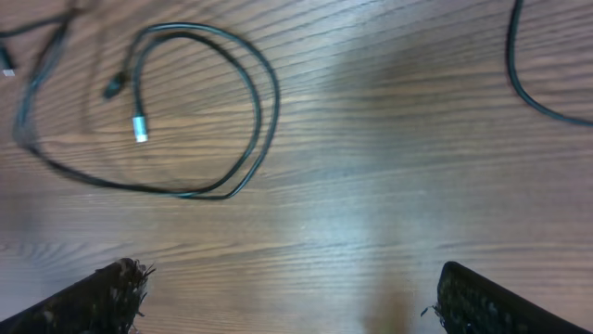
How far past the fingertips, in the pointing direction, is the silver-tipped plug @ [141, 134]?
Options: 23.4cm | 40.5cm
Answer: 23.4cm
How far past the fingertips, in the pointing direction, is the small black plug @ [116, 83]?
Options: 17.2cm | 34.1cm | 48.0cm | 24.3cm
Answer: 24.3cm
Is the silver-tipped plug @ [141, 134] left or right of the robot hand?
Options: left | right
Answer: left
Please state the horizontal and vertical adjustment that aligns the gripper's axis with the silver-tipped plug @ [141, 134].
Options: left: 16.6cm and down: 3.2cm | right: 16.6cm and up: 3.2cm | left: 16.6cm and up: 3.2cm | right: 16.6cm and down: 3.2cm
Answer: left: 16.6cm and down: 3.2cm
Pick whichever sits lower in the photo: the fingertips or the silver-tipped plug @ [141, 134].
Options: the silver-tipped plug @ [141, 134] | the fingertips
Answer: the fingertips
